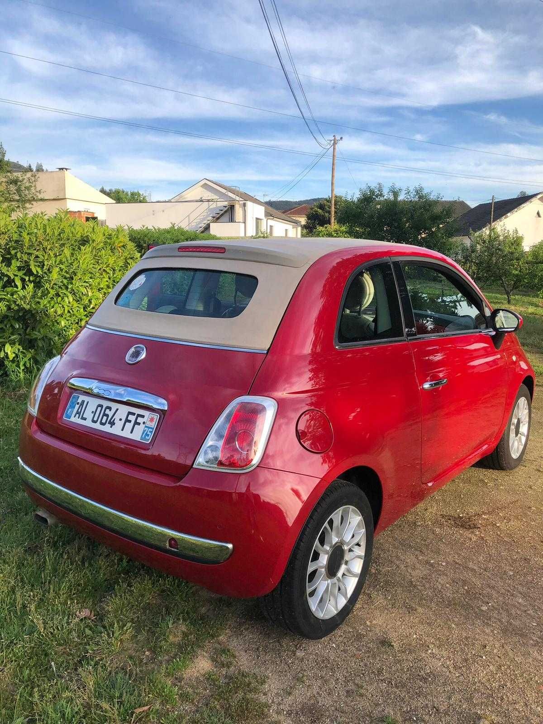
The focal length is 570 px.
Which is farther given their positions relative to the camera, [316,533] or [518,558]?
[518,558]

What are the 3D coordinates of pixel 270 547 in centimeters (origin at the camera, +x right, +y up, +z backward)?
(0, -69, -213)

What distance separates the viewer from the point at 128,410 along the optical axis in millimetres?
2416

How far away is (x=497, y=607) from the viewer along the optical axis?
9.20 ft

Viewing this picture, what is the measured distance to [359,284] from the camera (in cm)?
279

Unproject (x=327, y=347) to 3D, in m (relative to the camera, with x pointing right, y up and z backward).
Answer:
(0.24, 0.06, -2.47)

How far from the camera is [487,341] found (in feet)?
12.1

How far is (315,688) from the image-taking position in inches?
88.7

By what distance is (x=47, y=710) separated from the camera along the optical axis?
2037 millimetres

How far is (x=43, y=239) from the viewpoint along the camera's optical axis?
6094 mm

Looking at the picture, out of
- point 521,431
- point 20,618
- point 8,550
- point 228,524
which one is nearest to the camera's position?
point 228,524

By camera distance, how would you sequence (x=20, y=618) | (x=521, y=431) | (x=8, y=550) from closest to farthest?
(x=20, y=618)
(x=8, y=550)
(x=521, y=431)

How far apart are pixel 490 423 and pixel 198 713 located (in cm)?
262

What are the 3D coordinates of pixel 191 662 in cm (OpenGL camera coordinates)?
(-33, -123, -235)

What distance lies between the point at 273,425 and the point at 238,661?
3.41 feet

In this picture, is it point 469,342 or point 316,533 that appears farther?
point 469,342

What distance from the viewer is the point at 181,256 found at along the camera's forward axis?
298 centimetres

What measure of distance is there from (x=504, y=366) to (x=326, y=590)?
2162 millimetres

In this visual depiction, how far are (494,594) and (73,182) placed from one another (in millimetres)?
59416

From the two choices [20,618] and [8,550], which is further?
[8,550]

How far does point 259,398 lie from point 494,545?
2.07m

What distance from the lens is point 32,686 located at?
85.2 inches

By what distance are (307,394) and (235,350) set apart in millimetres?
349
